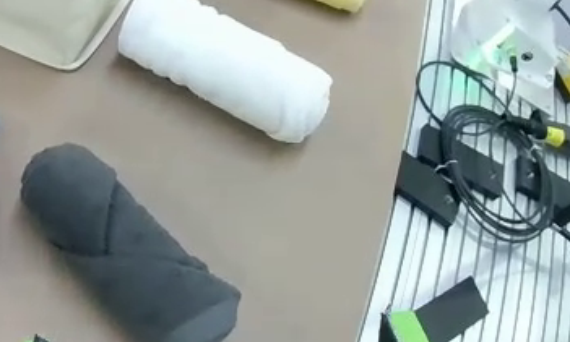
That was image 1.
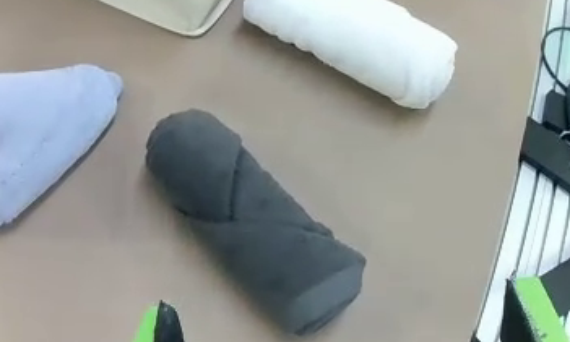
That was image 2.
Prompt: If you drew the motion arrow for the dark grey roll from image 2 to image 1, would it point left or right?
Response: left

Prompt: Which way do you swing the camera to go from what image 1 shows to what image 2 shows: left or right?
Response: left

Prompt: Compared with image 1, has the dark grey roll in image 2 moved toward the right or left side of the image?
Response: right

